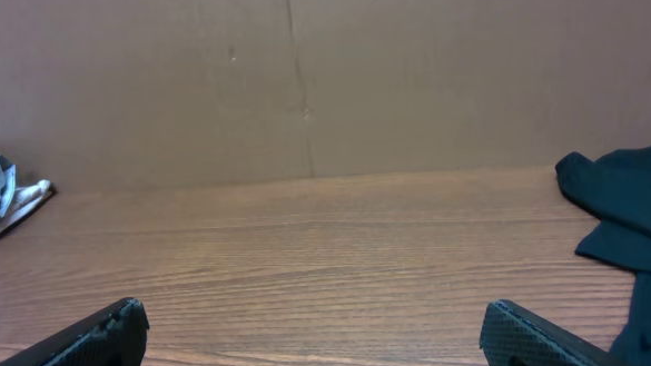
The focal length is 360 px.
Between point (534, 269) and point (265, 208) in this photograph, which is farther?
point (265, 208)

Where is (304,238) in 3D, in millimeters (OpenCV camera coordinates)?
(-28, 73, 474)

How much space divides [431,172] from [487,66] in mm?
183

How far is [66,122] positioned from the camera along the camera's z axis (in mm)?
655

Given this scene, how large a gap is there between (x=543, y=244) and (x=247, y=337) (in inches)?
13.10

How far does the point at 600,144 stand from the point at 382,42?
375 millimetres

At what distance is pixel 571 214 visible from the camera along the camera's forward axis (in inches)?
17.78

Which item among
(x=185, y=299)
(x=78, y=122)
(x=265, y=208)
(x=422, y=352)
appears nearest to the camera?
(x=422, y=352)

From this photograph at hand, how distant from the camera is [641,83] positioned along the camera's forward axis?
0.53 metres

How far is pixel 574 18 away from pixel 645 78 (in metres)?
0.14

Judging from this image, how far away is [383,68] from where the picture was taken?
0.55 meters

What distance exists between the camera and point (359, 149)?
2.029ft

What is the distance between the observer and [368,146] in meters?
0.61

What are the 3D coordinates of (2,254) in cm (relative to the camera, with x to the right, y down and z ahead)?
(-49.7, 11.0, 53.4)

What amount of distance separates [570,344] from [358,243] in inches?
15.22

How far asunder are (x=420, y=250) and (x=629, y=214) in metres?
0.24

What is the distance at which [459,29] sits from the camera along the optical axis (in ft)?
1.70

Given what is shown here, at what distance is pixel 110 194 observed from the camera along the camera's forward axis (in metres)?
0.70

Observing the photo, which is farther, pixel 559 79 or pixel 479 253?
pixel 559 79

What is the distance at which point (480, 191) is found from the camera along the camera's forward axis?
53.0cm

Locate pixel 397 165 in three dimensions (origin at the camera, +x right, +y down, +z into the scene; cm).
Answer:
(12.3, -3.0, 62.3)

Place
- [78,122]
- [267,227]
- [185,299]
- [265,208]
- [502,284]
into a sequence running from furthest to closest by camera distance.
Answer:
[78,122] > [265,208] > [267,227] > [185,299] > [502,284]

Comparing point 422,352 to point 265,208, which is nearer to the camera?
point 422,352
